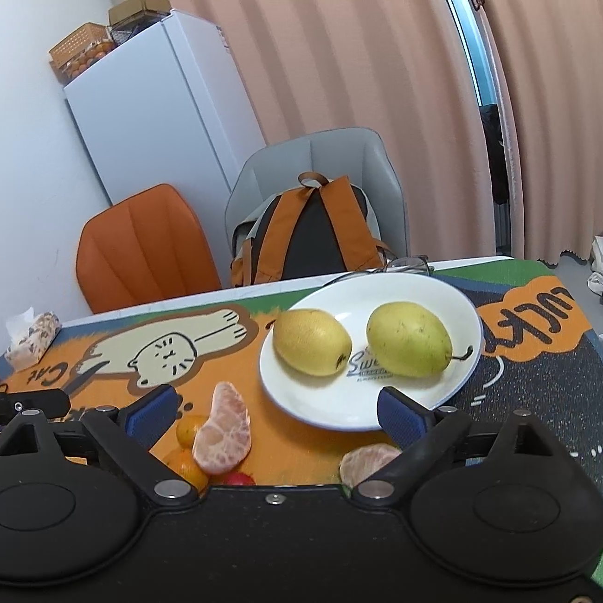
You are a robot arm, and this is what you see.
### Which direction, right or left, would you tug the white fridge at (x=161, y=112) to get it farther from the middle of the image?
left

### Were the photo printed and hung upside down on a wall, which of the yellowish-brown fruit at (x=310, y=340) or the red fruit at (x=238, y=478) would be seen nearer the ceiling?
the red fruit

